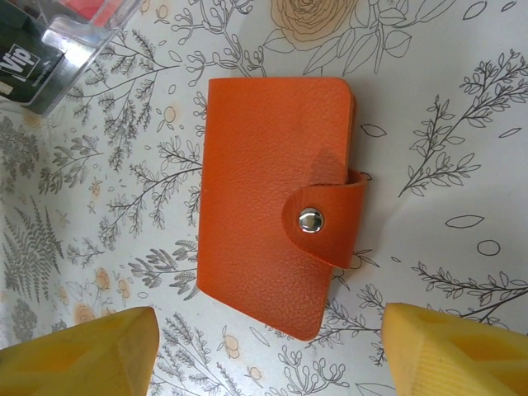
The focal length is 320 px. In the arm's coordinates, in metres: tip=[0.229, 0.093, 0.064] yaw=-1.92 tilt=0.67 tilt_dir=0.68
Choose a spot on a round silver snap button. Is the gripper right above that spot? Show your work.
Round silver snap button: at (311, 220)
Going straight down, the gripper lands at: (321, 281)
Error right in the image ≈ -0.001 m
Error up in the image ≈ 0.024 m
Image right, in the arm's axes = (cos(yaw), sin(yaw)) = (cos(-1.92), sin(-1.92)) = (-0.342, -0.940)
Image up, in the arm's axes = (-sin(yaw), cos(yaw)) = (0.940, -0.342)
Move = error right · image right + error up · image up = -0.001 · (-0.342, -0.940) + 0.024 · (0.940, -0.342) = (0.023, -0.007) m
New position = tip + move = (0.229, 0.093) + (0.023, -0.007) = (0.252, 0.086) m
Distance to move = √(0.023² + (-0.007)²) = 0.024 m
Lined up (within 0.02 m)? 0.024 ≥ 0.02, so no
